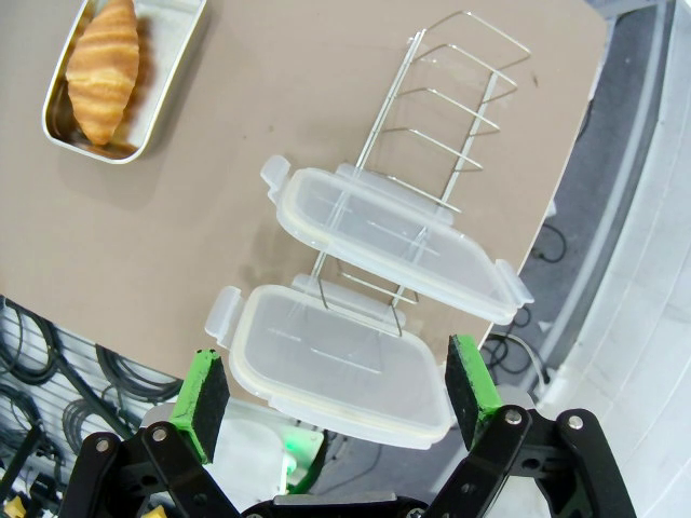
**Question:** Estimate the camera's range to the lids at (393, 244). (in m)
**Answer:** The depth is 0.273 meters.

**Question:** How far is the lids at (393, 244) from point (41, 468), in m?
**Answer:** approx 0.863 meters

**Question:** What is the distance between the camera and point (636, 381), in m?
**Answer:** Depth: 1.097 meters.

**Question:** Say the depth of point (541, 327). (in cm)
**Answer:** Point (541, 327) sits about 153.4 centimeters away.

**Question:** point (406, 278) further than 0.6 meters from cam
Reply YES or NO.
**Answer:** NO.

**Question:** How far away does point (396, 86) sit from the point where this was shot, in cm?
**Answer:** 35.6 centimeters or so.

